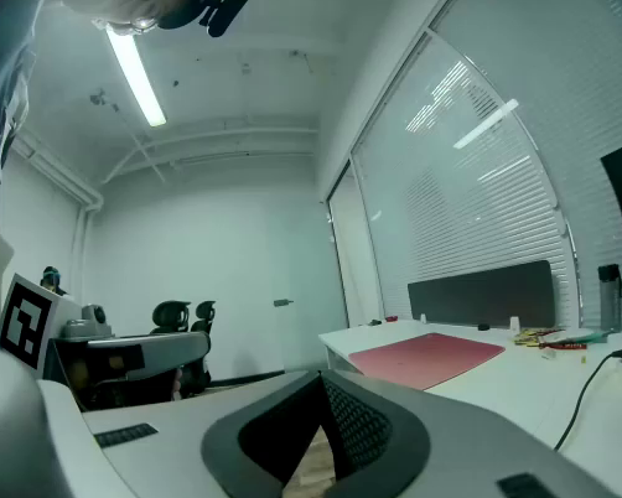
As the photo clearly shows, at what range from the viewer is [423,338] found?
67.9cm

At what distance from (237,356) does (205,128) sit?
3162 mm

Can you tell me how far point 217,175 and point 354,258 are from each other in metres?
2.305

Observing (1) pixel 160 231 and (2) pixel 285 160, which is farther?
(2) pixel 285 160

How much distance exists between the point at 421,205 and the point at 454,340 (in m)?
0.773

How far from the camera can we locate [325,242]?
8.203ft

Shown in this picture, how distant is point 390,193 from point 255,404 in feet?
4.750

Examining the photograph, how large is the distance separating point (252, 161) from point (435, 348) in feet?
10.219

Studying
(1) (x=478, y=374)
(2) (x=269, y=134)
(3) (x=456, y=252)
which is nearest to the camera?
(1) (x=478, y=374)

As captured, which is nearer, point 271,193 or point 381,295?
point 381,295

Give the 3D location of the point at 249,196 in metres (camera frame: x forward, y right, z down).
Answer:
(2.562, -0.854, -0.744)

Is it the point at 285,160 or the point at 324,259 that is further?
the point at 285,160

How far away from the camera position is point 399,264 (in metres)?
1.221

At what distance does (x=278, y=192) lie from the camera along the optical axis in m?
2.638

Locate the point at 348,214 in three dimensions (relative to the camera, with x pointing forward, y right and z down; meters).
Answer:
(2.262, 0.458, -0.424)

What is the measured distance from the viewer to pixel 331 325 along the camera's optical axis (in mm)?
2180

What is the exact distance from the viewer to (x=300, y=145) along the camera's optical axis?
285.5cm

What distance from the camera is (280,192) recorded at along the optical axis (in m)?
2.644

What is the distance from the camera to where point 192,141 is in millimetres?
2466

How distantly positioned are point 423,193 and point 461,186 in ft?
0.866

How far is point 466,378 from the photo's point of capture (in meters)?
0.296

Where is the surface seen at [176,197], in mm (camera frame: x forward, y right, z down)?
(2416, -1938, -790)

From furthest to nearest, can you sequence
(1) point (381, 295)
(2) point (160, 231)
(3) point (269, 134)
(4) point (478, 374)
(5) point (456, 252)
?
1. (3) point (269, 134)
2. (2) point (160, 231)
3. (1) point (381, 295)
4. (5) point (456, 252)
5. (4) point (478, 374)
